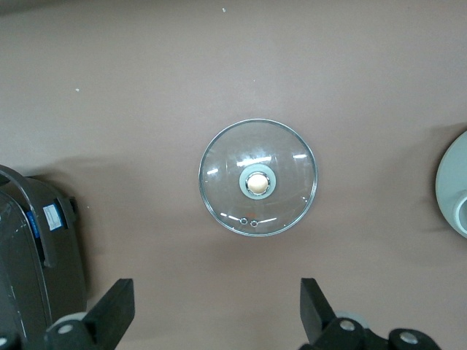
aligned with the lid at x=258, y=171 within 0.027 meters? no
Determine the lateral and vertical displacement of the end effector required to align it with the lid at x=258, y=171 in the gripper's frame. right: 5.2 centimeters, then up: 4.2 centimeters
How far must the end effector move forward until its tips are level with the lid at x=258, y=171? 37.1 centimeters
